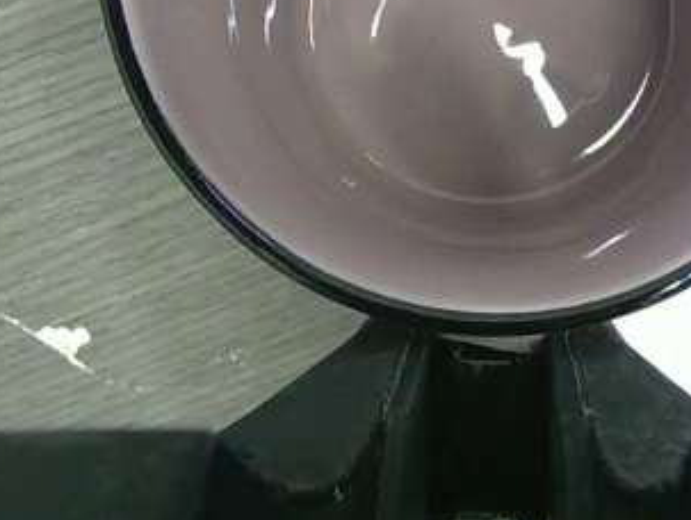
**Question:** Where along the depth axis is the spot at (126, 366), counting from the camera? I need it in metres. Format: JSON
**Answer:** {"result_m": 0.212}

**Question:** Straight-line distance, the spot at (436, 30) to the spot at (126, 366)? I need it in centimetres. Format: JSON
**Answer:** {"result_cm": 10.5}

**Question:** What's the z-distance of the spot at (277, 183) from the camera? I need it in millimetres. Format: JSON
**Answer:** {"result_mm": 117}

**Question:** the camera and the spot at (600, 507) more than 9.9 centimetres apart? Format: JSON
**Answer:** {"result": false}

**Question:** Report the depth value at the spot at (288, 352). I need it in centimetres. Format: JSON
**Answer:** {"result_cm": 20.9}

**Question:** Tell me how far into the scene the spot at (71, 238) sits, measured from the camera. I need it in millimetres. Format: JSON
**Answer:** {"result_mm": 208}

